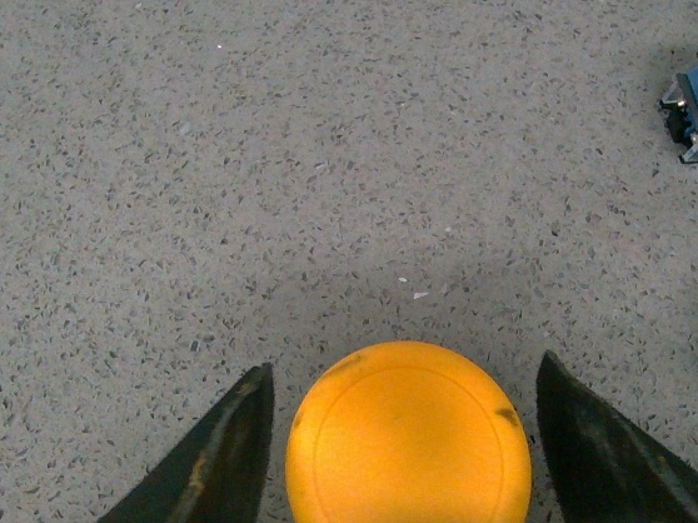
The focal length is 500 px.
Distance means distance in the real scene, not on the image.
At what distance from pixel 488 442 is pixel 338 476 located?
0.023 m

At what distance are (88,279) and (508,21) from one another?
0.197 meters

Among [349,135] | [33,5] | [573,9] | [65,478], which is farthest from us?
[33,5]

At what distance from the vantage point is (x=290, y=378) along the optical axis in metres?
0.155

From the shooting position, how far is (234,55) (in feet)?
0.703

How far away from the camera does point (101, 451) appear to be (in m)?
0.148

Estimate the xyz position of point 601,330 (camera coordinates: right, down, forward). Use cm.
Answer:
(7.9, 2.2, 15.5)

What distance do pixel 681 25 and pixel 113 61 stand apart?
0.241 m

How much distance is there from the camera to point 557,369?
9.1cm

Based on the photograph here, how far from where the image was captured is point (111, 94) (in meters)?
0.209

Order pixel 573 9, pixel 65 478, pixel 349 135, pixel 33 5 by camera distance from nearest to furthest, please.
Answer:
pixel 65 478 → pixel 349 135 → pixel 573 9 → pixel 33 5

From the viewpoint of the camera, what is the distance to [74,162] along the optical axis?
0.195 metres

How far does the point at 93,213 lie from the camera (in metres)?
0.185

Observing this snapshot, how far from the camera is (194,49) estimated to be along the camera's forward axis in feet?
0.713

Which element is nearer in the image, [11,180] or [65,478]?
[65,478]

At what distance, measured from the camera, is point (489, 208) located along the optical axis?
176 mm

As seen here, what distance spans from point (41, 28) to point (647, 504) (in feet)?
0.922

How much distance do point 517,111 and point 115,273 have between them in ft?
0.525

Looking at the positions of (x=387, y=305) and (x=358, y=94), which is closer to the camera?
(x=387, y=305)

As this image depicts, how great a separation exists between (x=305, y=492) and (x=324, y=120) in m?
0.152

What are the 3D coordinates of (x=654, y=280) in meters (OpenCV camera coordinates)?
(0.100, 0.006, 0.161)

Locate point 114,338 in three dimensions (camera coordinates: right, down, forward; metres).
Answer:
(-0.077, 0.025, 0.163)
